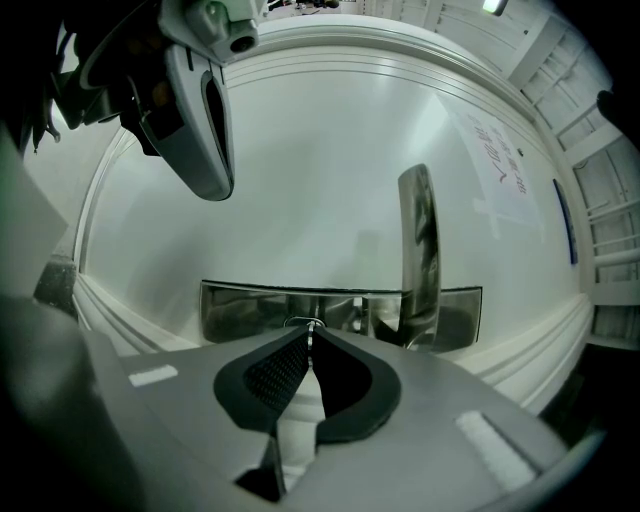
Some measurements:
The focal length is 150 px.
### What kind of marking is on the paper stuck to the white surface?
It has reddish handwritten-looking characters on it.

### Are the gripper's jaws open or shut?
Closed, or nearly so, at the tips

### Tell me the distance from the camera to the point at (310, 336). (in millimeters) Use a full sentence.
The camera depth at the point at (310, 336) is 103 millimeters.

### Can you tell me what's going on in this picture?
A gripper with dark-lined fingers is in front of a white door that has a shiny metal handle and plate, with a sheet of paper stuck on it.

